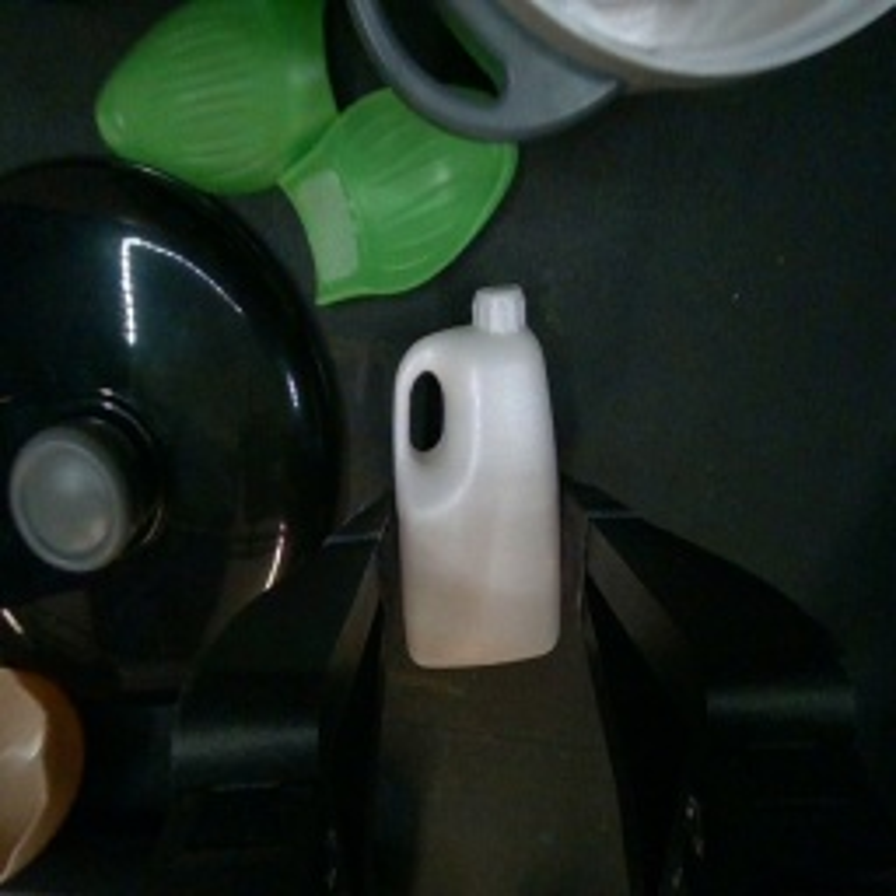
From this photo, how wide is the detergent?
(1) 3.9 cm
(2) 1.2 cm
(3) 2.2 cm
Answer: (1) 3.9 cm
Camera-wise, the grey-rimmed vessel or the black table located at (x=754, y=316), which is closer?
(1) the black table
(2) the grey-rimmed vessel
Answer: (2) the grey-rimmed vessel
Estimate the real-world distance between the grey-rimmed vessel located at (x=614, y=43) and the black round lid located at (x=141, y=386).
(1) 11.9 cm
(2) 26.1 cm
Answer: (1) 11.9 cm
